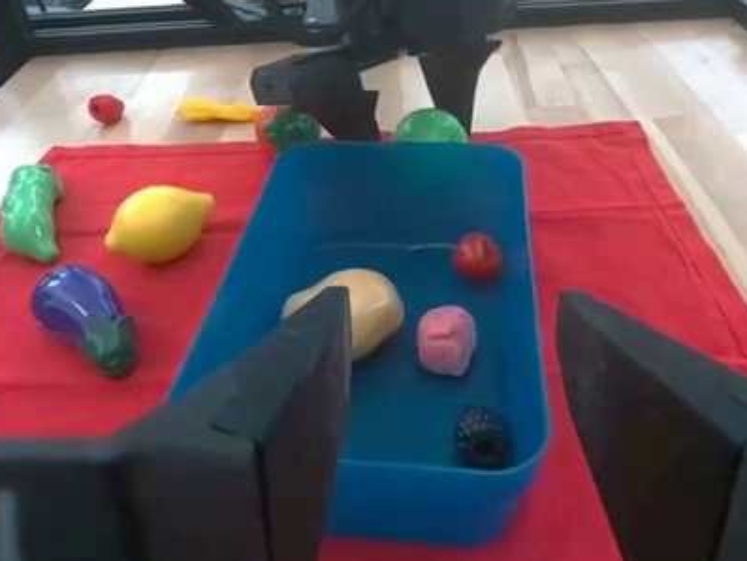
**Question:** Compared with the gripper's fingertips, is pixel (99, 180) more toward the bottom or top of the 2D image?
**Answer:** top

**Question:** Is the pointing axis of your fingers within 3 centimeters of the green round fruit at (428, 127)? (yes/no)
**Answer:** yes

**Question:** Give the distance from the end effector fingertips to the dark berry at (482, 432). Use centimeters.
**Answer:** approximately 14.9 centimeters

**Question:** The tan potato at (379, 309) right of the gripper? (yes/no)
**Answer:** no

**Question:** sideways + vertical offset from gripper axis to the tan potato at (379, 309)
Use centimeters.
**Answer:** left by 1.9 centimeters and down by 7.6 centimeters

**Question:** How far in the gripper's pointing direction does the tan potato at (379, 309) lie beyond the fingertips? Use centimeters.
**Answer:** approximately 15.2 centimeters

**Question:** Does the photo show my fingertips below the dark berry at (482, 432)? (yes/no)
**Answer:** no

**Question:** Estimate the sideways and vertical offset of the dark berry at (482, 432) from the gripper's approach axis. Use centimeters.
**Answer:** right by 2.4 centimeters and down by 10.5 centimeters

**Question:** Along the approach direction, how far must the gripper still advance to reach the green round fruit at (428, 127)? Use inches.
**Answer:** approximately 11.0 inches

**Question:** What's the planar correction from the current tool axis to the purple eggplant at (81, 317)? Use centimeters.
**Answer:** left by 16.3 centimeters and down by 8.7 centimeters

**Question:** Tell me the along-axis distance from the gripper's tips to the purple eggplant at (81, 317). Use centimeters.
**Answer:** approximately 16.4 centimeters

